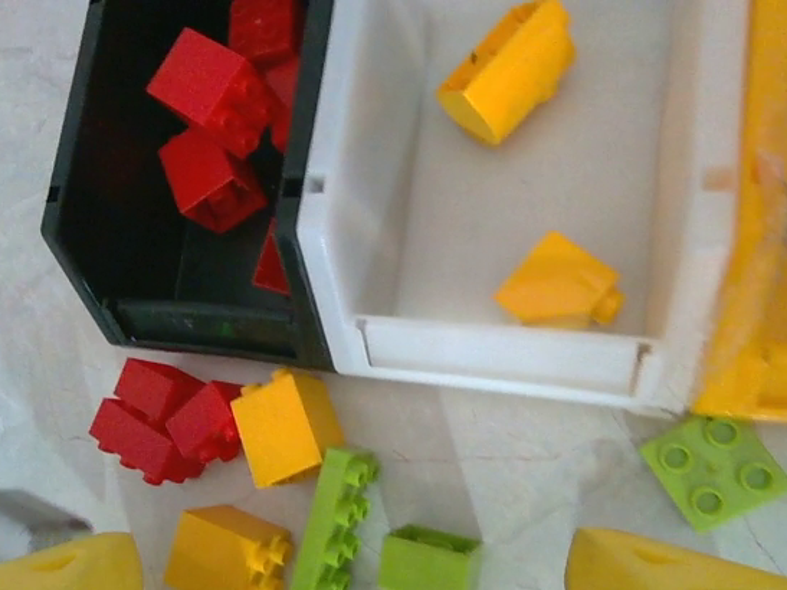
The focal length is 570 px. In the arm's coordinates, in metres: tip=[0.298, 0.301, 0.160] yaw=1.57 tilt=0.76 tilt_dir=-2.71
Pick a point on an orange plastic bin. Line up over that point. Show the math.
Orange plastic bin: pixel (770, 216)
Going straight down, the gripper lands at: (487, 507)
Gap right in the picture ~ 0.083 m
Gap up in the picture ~ 0.073 m
Picture right, in the arm's axes = (cos(yaw), sin(yaw)) = (cos(1.57), sin(1.57)) = (0.001, 1.000)
Picture up, in the arm's axes = (-sin(yaw), cos(yaw)) = (-1.000, 0.001)
Move = gap right * picture right + gap up * picture up = 0.083 * (0.001, 1.000) + 0.073 * (-1.000, 0.001) = (-0.073, 0.083) m
Goal = tip + move = (0.298, 0.301) + (-0.073, 0.083) = (0.225, 0.384) m
Length of the move = sqrt((-0.073)**2 + 0.083**2) = 0.111 m
Lined up already (within 0.02 m)? 0.111 >= 0.02, so no
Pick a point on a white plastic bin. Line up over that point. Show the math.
White plastic bin: pixel (494, 360)
Going straight down, the gripper lands at: (487, 507)
Gap right in the picture ~ 0.011 m
Gap up in the picture ~ 0.052 m
Picture right, in the arm's axes = (cos(yaw), sin(yaw)) = (cos(1.57), sin(1.57)) = (0.001, 1.000)
Picture up, in the arm's axes = (-sin(yaw), cos(yaw)) = (-1.000, 0.001)
Move = gap right * picture right + gap up * picture up = 0.011 * (0.001, 1.000) + 0.052 * (-1.000, 0.001) = (-0.052, 0.011) m
Goal = tip + move = (0.298, 0.301) + (-0.052, 0.011) = (0.246, 0.312) m
Length of the move = sqrt((-0.052)**2 + 0.011**2) = 0.053 m
Lined up already (within 0.02 m)? 0.053 >= 0.02, so no
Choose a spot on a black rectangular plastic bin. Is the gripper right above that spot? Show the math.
Black rectangular plastic bin: pixel (76, 230)
Going straight down, the gripper lands at: (487, 507)
Gap right in the picture ~ -0.154 m
Gap up in the picture ~ 0.116 m
Picture right, in the arm's axes = (cos(yaw), sin(yaw)) = (cos(1.57), sin(1.57)) = (0.001, 1.000)
Picture up, in the arm's axes = (-sin(yaw), cos(yaw)) = (-1.000, 0.001)
Move = gap right * picture right + gap up * picture up = -0.154 * (0.001, 1.000) + 0.116 * (-1.000, 0.001) = (-0.116, -0.154) m
Goal = tip + move = (0.298, 0.301) + (-0.116, -0.154) = (0.182, 0.147) m
Length of the move = sqrt((-0.116)**2 + (-0.154)**2) = 0.193 m
Lined up (within 0.02 m)? 0.193 >= 0.02, so no
